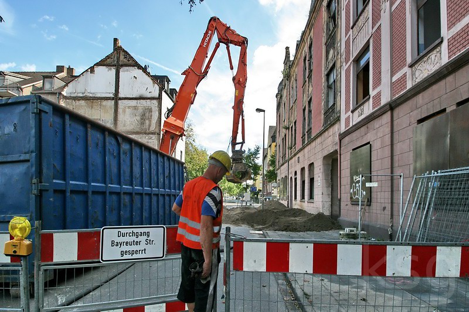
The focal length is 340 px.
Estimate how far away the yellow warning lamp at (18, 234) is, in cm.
288.1
